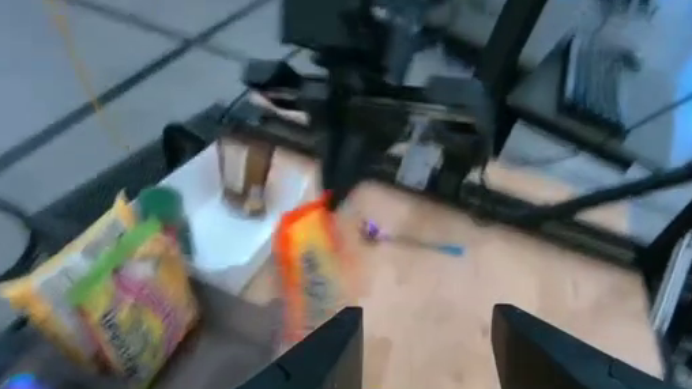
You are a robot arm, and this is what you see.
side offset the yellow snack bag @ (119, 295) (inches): 9.0 to the left
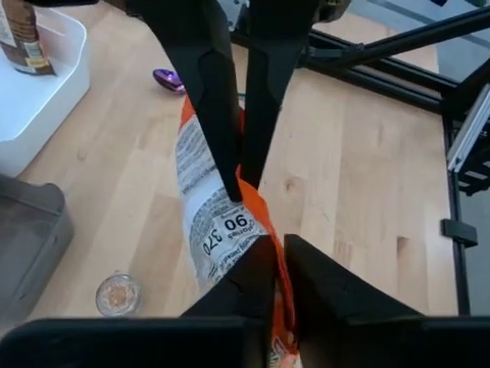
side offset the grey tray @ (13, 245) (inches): 9.9 to the left
